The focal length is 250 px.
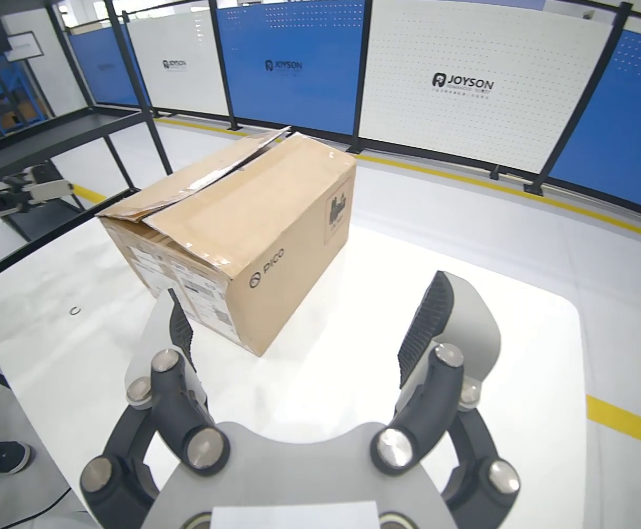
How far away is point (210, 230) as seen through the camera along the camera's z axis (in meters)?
0.263

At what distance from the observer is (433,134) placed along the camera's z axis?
6.858 ft

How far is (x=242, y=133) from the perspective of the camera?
8.666 feet

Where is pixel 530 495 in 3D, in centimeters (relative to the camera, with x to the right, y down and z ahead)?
(22.4, 24.4, 25.1)

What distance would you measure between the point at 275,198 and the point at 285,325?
0.190 m

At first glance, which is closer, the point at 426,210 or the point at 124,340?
the point at 124,340

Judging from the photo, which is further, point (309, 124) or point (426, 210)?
point (309, 124)

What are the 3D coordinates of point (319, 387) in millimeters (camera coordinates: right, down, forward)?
(-4, 163, 327)

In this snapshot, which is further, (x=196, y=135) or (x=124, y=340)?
(x=196, y=135)

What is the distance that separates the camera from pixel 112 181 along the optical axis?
188.3 cm

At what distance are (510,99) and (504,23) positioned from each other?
47.0 cm

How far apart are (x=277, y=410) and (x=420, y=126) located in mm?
2378

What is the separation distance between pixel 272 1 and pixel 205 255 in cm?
272.4

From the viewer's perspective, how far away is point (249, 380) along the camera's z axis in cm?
33.0

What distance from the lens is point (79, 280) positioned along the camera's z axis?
0.443m

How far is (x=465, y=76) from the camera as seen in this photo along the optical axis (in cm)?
174.9

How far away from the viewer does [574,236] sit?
155.2 cm

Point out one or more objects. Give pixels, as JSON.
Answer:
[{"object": "box", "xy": [235, 217]}]
